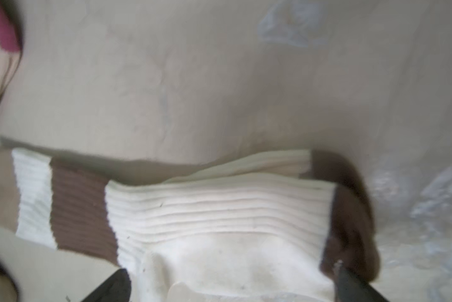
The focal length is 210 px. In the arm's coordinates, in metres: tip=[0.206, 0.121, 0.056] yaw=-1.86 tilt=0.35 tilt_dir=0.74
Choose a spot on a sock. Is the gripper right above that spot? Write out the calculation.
Sock: at (227, 230)
Going straight down, the gripper lands at: (252, 236)
Offset right in the image ≈ -0.015 m
Offset up in the image ≈ 0.001 m
Image right, in the arm's axes = (cos(yaw), sin(yaw)) = (cos(-1.86), sin(-1.86)) = (-0.285, -0.958)
Image up, in the arm's axes = (-sin(yaw), cos(yaw)) = (0.958, -0.285)
Move = offset right × image right + offset up × image up = -0.015 × (-0.285, -0.958) + 0.001 × (0.958, -0.285) = (0.005, 0.014) m
New position = tip + move = (0.206, 0.121) + (0.005, 0.014) = (0.211, 0.135) m
Distance to move = √(0.005² + 0.014²) = 0.015 m
Lined up (within 0.02 m)? 0.015 < 0.02, so yes
